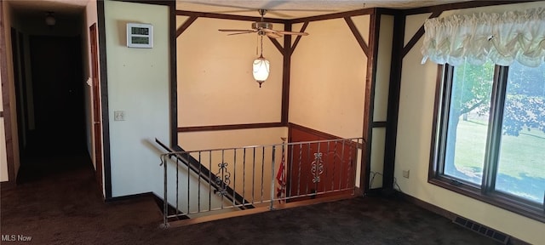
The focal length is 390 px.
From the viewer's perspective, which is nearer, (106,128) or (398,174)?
(106,128)

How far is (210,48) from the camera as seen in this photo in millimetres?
5785

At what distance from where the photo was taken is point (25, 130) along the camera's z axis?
6613 mm

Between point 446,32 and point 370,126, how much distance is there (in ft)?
4.53

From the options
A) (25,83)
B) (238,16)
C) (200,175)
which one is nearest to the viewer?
(200,175)

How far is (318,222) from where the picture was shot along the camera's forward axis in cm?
409

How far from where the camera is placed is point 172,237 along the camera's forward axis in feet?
11.8

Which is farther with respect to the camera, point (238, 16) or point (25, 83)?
point (25, 83)

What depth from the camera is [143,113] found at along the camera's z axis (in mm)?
4340

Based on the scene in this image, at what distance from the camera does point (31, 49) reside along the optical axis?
6875mm

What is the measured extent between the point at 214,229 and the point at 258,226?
441mm

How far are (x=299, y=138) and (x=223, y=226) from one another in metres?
2.73

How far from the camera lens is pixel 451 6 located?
404 centimetres

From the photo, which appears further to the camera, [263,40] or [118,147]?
[263,40]

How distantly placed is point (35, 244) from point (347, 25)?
163 inches

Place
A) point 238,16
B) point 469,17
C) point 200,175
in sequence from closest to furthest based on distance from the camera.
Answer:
point 469,17
point 200,175
point 238,16

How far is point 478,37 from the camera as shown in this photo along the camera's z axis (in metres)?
3.70

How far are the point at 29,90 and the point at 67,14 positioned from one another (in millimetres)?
1827

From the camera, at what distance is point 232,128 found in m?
6.16

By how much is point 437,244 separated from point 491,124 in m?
1.29

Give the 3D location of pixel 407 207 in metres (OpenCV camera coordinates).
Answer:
(1.58, 0.99, 4.59)

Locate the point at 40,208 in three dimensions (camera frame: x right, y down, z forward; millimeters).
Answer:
(-2385, 888, 4027)

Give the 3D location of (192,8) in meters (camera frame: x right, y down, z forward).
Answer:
(-1.06, -1.52, 5.19)
